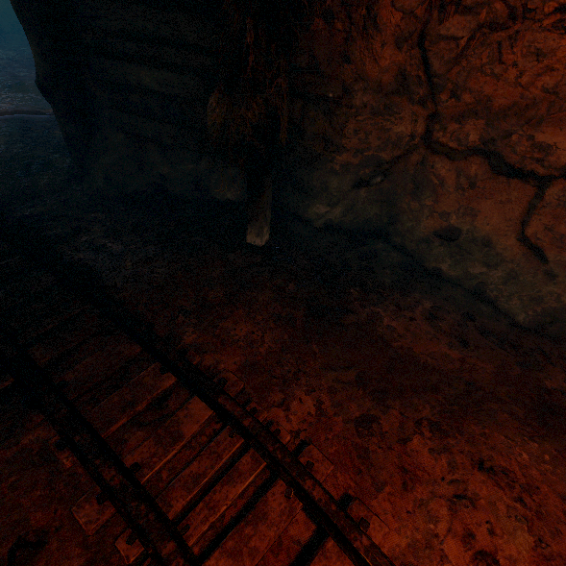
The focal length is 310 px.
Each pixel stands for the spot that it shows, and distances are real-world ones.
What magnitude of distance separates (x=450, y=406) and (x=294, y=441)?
128 centimetres

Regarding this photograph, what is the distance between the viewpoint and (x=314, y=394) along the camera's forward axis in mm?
2482

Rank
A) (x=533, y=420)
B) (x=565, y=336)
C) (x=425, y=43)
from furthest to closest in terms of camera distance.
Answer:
(x=565, y=336) > (x=425, y=43) > (x=533, y=420)

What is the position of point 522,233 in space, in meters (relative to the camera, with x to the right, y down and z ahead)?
(2.42, -0.49, 3.10)

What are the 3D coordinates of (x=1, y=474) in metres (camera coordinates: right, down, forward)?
(-1.59, 1.09, 1.73)

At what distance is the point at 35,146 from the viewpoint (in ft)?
16.5

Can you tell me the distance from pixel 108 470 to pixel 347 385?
1.76 m

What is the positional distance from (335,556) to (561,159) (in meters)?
3.54

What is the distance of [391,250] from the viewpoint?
402cm

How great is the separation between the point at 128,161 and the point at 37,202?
1.22m

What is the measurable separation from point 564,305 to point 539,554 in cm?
228

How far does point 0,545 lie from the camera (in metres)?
1.49

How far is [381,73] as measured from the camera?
2826 mm

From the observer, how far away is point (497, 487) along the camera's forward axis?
1.87m

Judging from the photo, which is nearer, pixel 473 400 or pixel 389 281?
pixel 473 400

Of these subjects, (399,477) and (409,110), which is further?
(409,110)

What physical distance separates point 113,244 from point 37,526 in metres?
2.68

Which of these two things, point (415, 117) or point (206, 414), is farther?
point (415, 117)

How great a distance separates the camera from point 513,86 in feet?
8.51

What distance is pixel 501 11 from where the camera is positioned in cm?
237

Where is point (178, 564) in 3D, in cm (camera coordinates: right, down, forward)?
(-50, 136, 145)

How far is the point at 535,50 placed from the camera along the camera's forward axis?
2.38 metres

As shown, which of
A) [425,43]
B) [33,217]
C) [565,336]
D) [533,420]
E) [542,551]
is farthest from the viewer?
[33,217]
